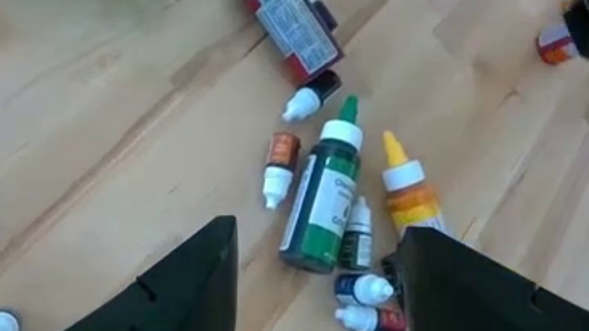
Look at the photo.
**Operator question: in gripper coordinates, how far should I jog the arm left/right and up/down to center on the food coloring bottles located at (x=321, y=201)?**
right by 1.6 cm, down by 8.1 cm

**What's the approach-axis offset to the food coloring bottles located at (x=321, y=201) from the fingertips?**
about 19.0 cm

